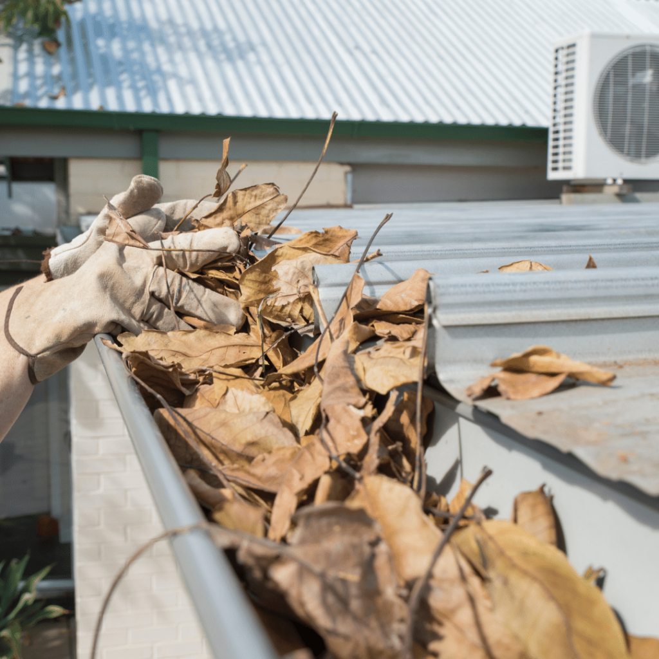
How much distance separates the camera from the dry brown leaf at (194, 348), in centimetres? 78.0 cm from the camera.
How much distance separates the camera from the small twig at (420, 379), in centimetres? 67.2 cm from the camera.
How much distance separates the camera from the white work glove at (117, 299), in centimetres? 80.8 cm from the camera.
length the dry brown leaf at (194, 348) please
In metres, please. Roughly 0.116 m at its longest.
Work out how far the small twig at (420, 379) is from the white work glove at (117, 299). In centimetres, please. I get 28.6 cm.
